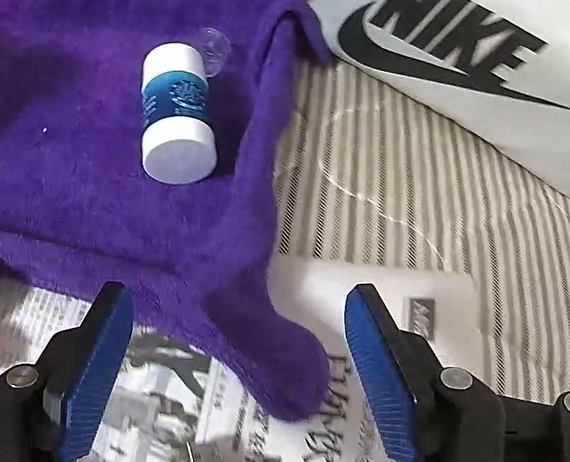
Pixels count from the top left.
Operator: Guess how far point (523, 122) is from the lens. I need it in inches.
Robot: Point (523, 122) lies at roughly 8.5 inches from the camera.
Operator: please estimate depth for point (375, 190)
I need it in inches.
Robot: The photo places point (375, 190) at a depth of 9.2 inches.
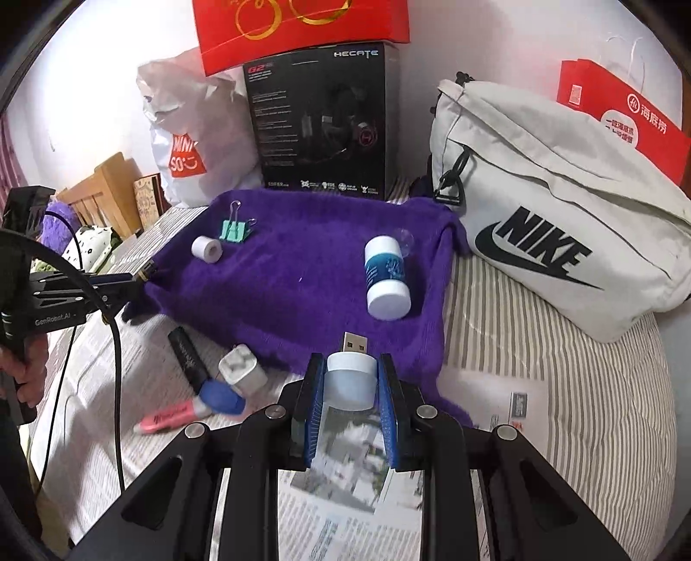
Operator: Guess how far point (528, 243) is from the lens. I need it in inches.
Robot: Point (528, 243) lies at roughly 8.2 inches from the camera.
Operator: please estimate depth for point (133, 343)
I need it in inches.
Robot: The photo places point (133, 343) at a depth of 8.8 inches.
